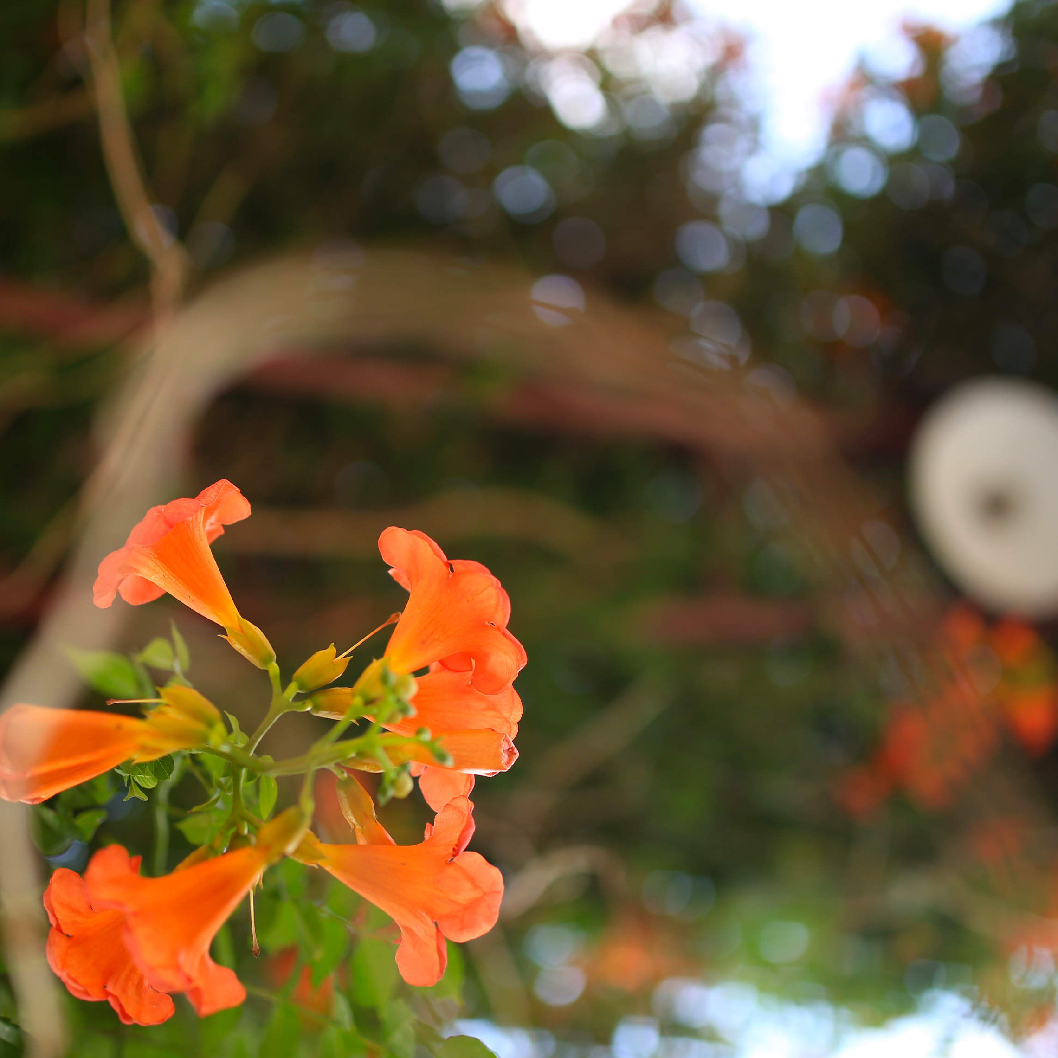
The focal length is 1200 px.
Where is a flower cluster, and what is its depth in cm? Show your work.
Pixel: (372, 730)
Edges: (48, 897), (514, 638)
Apparent size = sqrt((514 - 48)**2 + (897 - 638)**2) = 533 px
Physical size ~ 16.1 cm
Depth = focal length * physical size / apparent size = 1200 * 16.1 / 533 = 36.2 cm
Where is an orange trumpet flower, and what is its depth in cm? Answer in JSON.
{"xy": [86, 743], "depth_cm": 34.8}
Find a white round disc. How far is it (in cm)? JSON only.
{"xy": [1014, 496], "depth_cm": 160.7}
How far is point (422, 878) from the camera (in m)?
0.362
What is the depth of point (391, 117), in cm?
137.6
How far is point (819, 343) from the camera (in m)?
1.730
